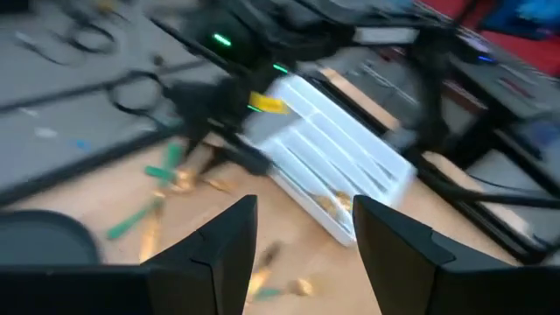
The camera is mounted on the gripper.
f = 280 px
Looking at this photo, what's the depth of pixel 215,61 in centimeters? 29.8
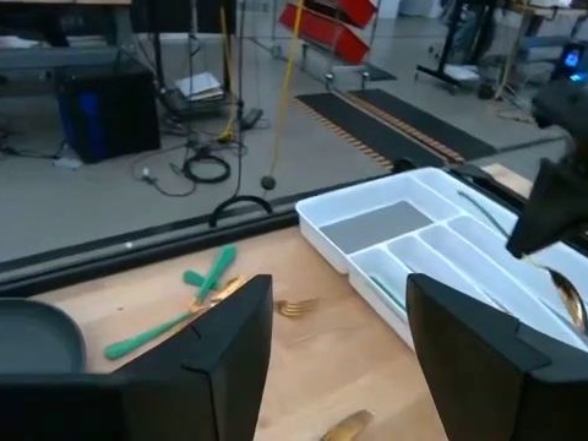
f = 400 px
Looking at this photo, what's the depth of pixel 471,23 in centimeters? 399.0
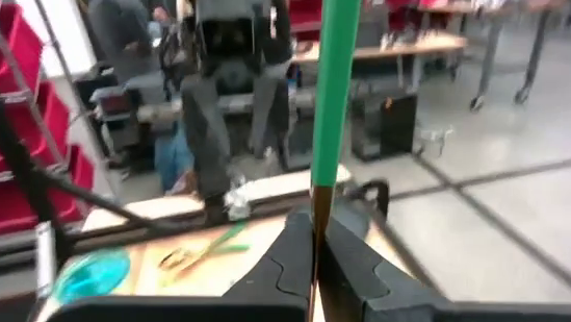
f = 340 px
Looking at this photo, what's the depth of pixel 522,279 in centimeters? 164.2
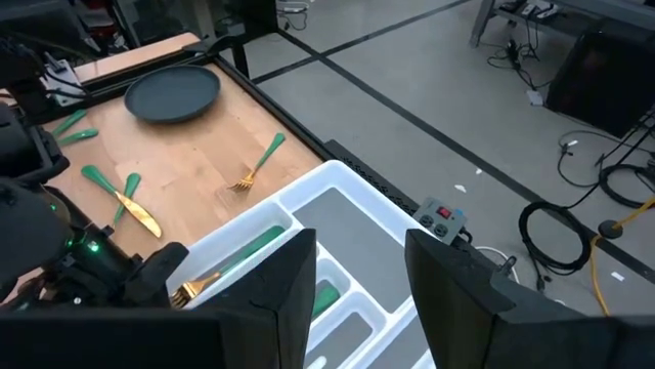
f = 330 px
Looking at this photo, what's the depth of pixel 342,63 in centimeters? 246.9
